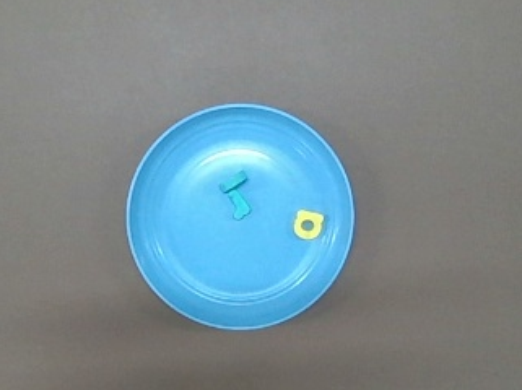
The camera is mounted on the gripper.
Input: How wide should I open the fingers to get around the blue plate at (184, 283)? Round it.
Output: approx. 20 cm
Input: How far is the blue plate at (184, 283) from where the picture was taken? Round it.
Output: approx. 57 cm
